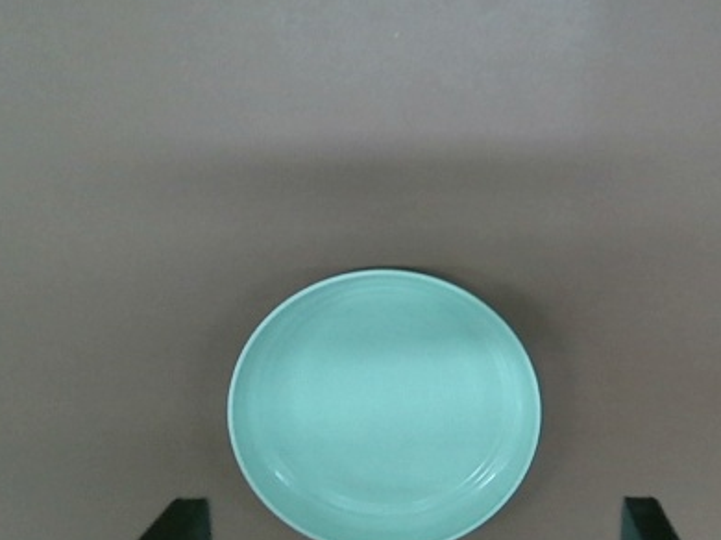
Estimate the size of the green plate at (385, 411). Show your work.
True size ≈ 19.6 cm
Edges: (279, 306), (489, 517)
Size in the image = √((489 - 279)² + (517 - 306)²) = 298 px
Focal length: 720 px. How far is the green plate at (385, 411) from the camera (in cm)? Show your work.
Distance from the camera = focal length × true size / size in the image = 720 × 19.6 / 298 = 47.4 cm
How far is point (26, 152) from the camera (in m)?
0.431
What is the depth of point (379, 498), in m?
0.487
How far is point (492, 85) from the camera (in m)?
0.435
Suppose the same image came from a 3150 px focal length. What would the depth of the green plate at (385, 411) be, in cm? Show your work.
Distance from the camera = focal length × true size / size in the image = 3150 × 19.6 / 298 = 207.2 cm
